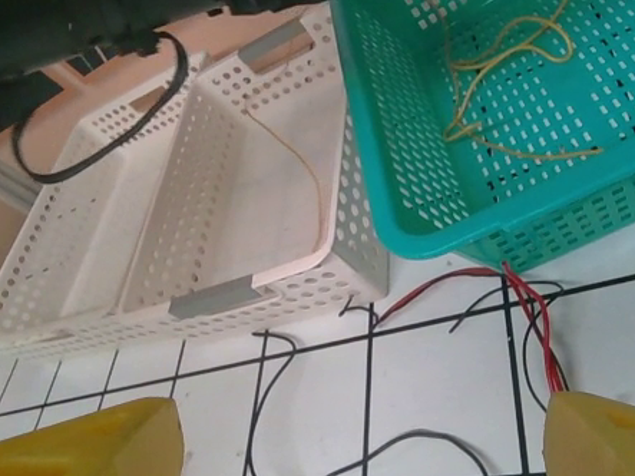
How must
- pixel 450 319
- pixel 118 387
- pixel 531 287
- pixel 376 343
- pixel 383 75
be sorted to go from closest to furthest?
pixel 531 287
pixel 450 319
pixel 376 343
pixel 383 75
pixel 118 387

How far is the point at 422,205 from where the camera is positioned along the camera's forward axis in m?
0.331

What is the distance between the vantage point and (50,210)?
2.380 ft

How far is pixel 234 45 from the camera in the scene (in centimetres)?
69.7

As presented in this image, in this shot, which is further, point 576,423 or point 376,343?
point 376,343

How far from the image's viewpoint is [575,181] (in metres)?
0.243

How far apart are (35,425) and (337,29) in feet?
1.629

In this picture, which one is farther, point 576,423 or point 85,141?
point 85,141

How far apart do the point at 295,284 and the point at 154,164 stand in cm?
43.3

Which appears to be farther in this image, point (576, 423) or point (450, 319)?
point (450, 319)

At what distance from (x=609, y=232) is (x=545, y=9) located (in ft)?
0.765

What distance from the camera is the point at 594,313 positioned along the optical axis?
1.026 feet

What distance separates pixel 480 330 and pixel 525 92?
195 mm

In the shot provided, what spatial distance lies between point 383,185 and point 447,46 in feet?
0.859

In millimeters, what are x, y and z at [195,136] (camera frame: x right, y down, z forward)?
(-124, -104, 584)

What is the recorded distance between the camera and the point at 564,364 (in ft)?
1.014

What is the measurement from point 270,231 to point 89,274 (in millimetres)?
294

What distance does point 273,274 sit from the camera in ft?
1.209

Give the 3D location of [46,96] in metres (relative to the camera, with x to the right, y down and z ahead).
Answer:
(-0.377, -0.197, 0.799)

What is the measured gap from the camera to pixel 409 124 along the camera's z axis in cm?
40.2

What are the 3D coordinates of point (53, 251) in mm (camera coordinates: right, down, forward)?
(-323, 16, 712)

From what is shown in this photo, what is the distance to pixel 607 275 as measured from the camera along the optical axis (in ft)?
1.045

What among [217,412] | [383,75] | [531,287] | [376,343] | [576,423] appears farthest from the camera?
[217,412]
